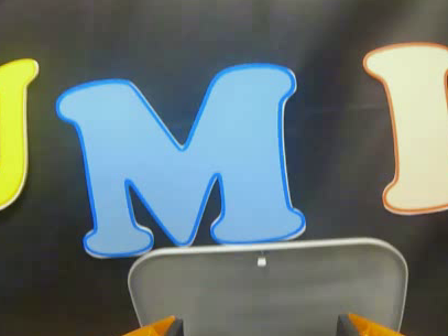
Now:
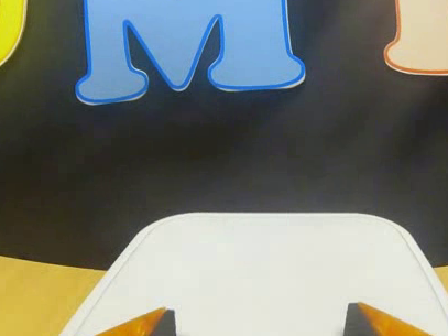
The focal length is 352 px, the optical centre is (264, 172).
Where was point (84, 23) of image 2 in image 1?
[86, 179]
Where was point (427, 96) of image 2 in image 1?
[427, 229]
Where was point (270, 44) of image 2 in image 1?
[270, 200]
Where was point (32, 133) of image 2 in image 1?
[45, 273]
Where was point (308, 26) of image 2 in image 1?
[307, 177]
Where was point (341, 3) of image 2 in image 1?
[339, 147]
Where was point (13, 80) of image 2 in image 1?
[22, 220]
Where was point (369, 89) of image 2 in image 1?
[370, 228]
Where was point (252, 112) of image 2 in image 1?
hidden
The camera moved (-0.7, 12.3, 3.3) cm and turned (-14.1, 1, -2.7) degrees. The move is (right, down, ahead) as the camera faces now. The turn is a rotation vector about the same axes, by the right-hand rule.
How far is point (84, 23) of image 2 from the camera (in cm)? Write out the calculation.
Match in image 1: (86, 179)
Lens distortion: too large to triangulate
Depth ≈ 43.3 cm
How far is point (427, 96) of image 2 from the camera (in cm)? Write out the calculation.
Match in image 1: (427, 229)
Lens distortion: too large to triangulate
Depth ≈ 51.6 cm
